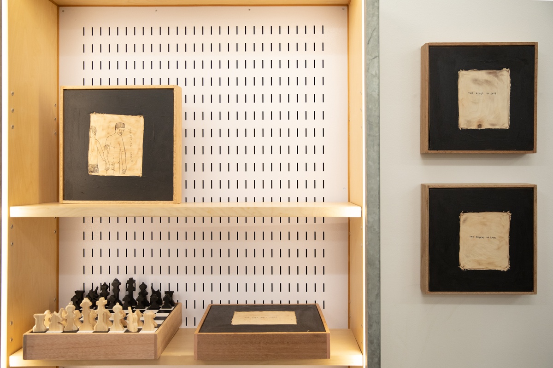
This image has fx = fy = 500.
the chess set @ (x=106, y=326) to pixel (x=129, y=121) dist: 1.9 feet
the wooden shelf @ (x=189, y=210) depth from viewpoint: 4.3 feet
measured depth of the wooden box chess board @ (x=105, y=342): 4.3 feet
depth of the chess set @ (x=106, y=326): 4.4 feet
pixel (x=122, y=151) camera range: 4.7 feet
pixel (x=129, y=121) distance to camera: 4.7 feet
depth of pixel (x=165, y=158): 4.7 feet
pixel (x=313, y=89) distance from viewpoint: 5.1 feet
